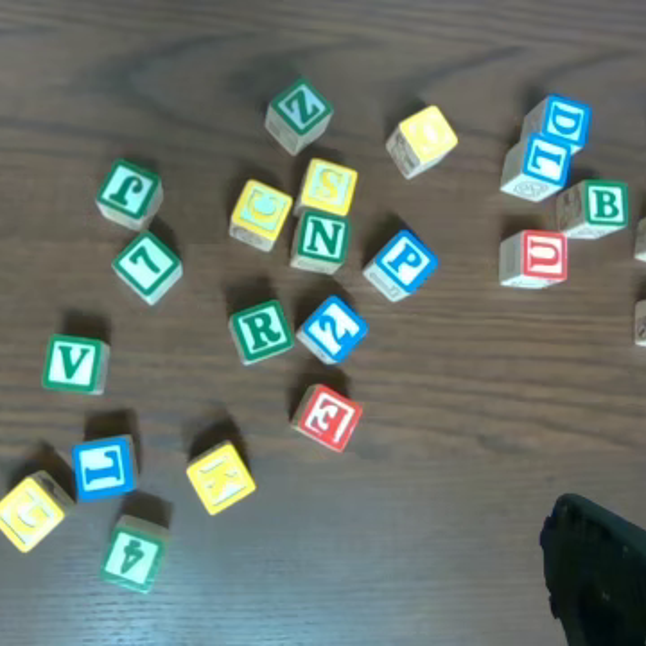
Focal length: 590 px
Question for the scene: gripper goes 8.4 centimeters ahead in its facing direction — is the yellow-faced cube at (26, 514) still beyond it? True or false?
True

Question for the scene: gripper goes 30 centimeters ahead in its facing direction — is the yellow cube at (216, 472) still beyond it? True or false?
False

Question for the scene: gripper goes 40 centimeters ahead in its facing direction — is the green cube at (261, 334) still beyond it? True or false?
False

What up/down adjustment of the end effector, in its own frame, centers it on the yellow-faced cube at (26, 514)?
Down by 16.1 centimeters

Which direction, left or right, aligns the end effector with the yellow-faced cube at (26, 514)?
Left

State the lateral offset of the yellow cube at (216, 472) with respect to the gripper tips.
Left by 2.4 centimeters

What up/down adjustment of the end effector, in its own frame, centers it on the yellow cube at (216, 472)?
Down by 14.9 centimeters

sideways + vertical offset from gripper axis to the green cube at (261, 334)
Right by 0.1 centimeters, down by 8.5 centimeters

